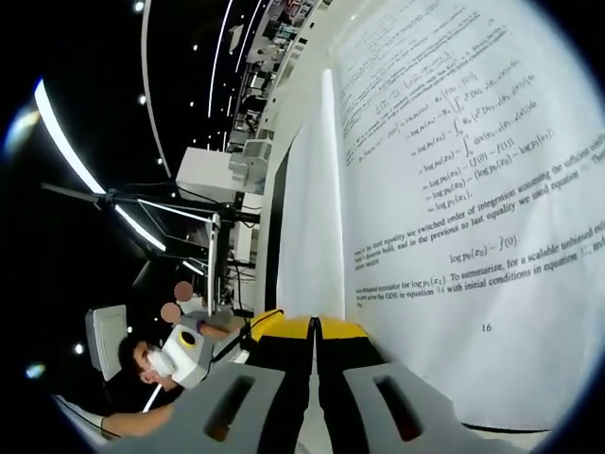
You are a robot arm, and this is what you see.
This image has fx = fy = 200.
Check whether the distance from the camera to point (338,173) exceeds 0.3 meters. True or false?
False
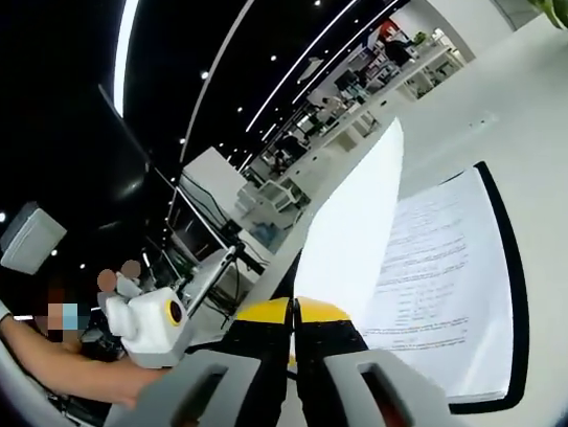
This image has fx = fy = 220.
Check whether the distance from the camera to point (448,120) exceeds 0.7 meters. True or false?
False
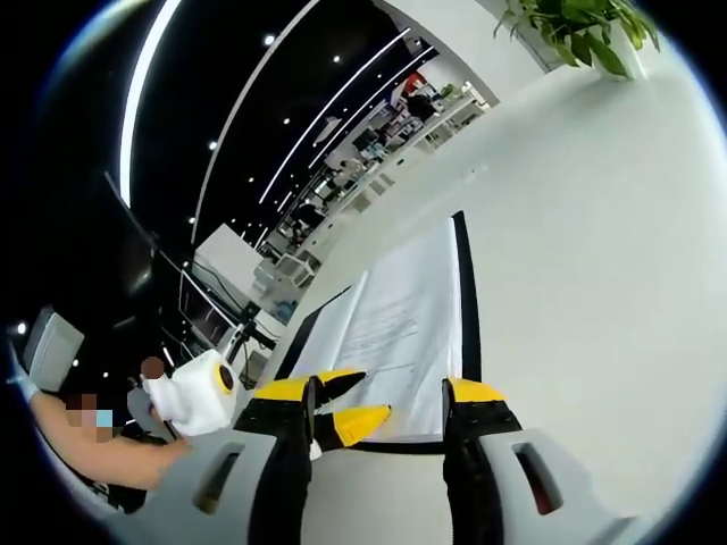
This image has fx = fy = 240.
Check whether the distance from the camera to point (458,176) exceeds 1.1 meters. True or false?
False
